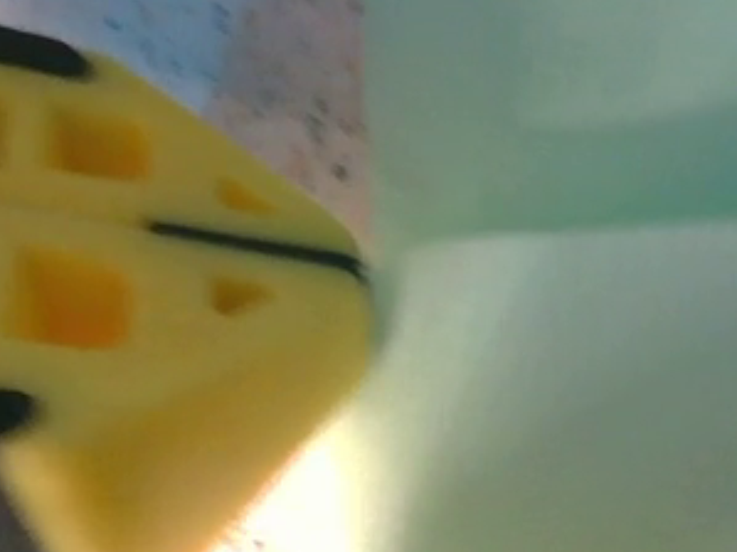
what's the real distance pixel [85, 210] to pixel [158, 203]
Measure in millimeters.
7 mm
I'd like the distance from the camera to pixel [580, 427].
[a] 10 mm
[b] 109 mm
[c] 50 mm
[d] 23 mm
b
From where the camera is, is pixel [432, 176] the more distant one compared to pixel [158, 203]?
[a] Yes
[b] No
a
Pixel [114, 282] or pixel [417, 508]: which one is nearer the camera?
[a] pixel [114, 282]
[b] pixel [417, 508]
a
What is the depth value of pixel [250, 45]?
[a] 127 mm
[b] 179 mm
a
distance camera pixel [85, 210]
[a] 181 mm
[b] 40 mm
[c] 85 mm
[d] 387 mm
c
